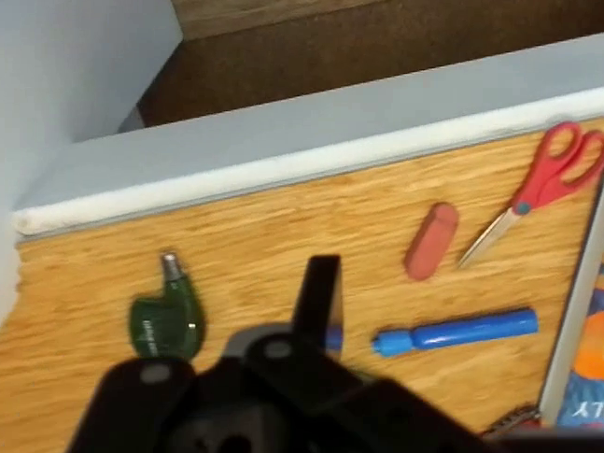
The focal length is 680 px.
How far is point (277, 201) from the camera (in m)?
0.456
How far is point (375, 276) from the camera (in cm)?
49.1
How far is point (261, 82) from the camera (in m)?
1.146
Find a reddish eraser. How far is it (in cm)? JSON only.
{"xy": [432, 240], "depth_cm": 47.3}
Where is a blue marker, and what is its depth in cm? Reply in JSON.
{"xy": [507, 324], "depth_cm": 51.0}
